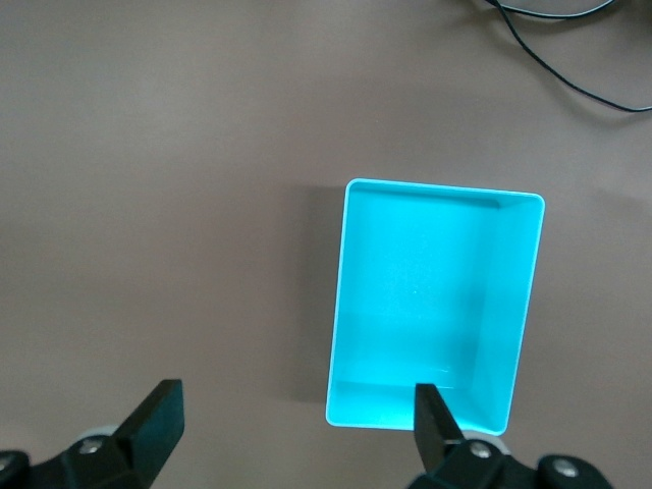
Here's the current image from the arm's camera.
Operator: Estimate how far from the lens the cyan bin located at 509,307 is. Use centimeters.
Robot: The cyan bin located at 509,307 sits about 53.5 centimeters away.
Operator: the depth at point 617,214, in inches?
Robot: Approximately 22.7 inches.
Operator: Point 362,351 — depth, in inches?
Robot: Somewhere near 23.8 inches.
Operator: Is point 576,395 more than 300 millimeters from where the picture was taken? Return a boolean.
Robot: true
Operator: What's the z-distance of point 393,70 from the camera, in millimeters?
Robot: Roughly 542 millimeters from the viewpoint.
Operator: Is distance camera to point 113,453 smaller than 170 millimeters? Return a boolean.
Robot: true
